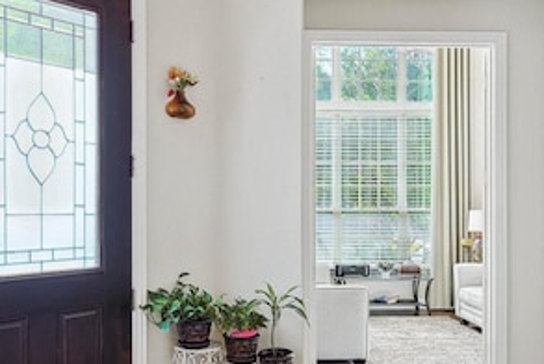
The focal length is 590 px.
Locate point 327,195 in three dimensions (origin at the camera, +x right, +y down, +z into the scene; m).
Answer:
(0.69, 0.19, 7.42)

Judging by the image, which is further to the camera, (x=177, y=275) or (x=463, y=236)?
(x=463, y=236)

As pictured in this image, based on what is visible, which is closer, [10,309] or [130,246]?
[10,309]

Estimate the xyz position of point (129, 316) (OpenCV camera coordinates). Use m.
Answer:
(-0.66, 0.62, 2.67)

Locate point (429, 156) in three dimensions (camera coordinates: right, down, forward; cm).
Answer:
(197, -30, 750)

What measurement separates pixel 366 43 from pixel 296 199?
1.27 metres

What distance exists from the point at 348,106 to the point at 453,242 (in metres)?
2.13

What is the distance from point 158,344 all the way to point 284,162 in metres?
1.09

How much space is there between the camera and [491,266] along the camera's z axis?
368 cm

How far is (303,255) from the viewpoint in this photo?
3407mm

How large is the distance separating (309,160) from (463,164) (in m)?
4.33

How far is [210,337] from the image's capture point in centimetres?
291

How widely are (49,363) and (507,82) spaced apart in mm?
3000

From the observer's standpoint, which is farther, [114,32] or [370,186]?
[370,186]

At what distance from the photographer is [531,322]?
3631 mm

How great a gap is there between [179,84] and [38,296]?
116 cm

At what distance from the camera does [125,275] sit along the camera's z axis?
2650 mm

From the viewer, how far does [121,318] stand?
2634 millimetres

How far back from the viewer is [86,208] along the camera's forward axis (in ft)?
8.25

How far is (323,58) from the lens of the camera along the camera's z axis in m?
7.56

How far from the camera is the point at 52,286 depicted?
7.74 ft

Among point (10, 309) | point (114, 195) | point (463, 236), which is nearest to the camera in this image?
point (10, 309)

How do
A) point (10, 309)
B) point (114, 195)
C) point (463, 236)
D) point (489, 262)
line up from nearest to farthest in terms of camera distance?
1. point (10, 309)
2. point (114, 195)
3. point (489, 262)
4. point (463, 236)
